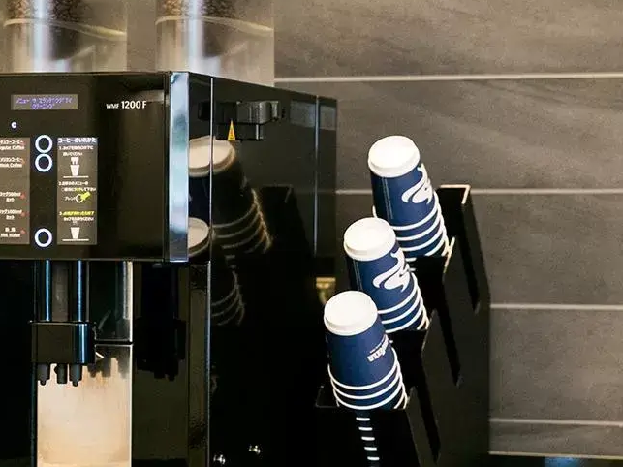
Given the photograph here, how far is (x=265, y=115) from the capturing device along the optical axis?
5.56ft

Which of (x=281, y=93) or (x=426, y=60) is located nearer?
(x=281, y=93)

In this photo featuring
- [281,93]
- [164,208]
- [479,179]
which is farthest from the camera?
[479,179]

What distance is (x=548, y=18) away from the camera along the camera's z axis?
2.13 meters

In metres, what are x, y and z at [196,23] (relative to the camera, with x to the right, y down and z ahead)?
(-0.14, -0.25, 1.79)

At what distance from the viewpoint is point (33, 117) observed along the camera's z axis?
1.59 meters

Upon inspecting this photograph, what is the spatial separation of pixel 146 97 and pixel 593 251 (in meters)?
0.80

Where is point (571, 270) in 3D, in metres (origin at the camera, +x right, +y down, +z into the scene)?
(0.36, 0.05, 2.12)

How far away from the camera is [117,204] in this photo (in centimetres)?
156

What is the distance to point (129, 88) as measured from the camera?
1.57 metres

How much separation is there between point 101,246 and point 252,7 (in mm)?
436

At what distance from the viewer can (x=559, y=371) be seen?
212 cm

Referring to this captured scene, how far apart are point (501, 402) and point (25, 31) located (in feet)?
2.78

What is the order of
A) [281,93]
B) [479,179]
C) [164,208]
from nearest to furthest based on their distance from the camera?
[164,208]
[281,93]
[479,179]

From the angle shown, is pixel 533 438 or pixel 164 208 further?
pixel 533 438

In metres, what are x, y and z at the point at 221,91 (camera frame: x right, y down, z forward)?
(-0.10, -0.15, 1.65)

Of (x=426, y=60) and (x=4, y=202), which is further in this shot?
(x=426, y=60)

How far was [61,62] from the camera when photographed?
1780 millimetres

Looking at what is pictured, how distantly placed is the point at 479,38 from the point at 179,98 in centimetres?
71

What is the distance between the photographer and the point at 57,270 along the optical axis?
1.64m

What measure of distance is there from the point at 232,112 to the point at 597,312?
700 millimetres

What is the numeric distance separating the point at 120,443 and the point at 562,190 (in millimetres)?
785

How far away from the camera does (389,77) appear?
218cm
